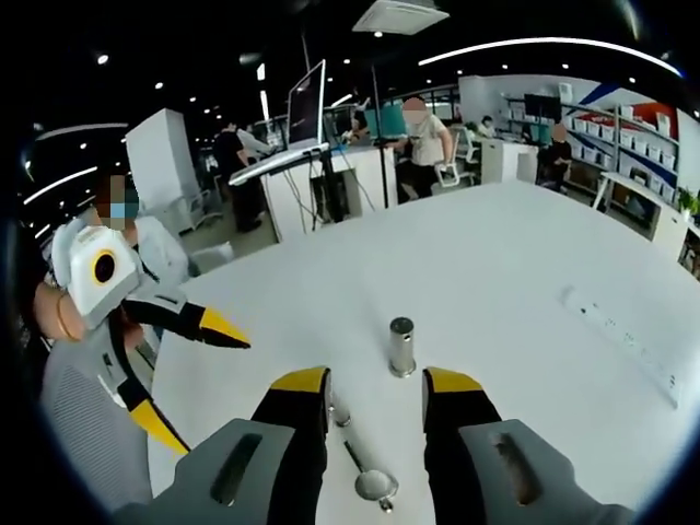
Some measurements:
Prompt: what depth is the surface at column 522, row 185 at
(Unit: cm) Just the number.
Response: 68.2

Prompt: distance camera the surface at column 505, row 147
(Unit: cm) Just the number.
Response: 233.5

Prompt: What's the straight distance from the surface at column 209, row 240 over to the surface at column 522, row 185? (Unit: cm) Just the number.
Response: 340.2

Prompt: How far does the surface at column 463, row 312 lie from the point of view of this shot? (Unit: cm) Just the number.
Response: 25.7

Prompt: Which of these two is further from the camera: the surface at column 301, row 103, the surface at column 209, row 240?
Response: surface at column 209, row 240

